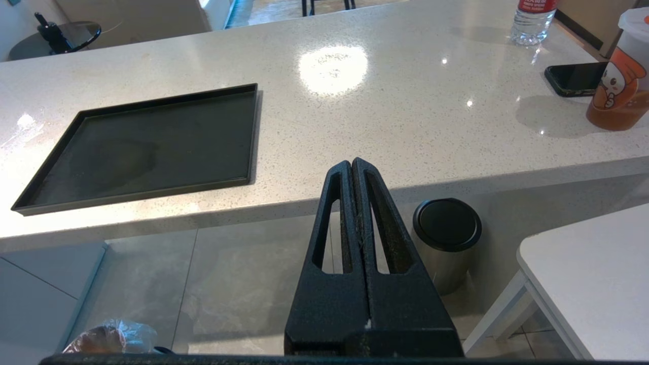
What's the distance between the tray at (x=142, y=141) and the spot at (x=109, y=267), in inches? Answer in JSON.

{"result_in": 42.9}

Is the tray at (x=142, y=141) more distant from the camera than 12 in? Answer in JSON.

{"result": true}

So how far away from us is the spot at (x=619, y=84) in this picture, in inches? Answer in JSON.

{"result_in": 16.5}

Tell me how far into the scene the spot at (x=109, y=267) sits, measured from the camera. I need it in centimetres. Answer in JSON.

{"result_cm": 135.4}

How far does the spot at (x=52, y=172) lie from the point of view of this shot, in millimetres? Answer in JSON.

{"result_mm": 522}

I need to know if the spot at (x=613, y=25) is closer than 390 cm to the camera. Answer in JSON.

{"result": true}

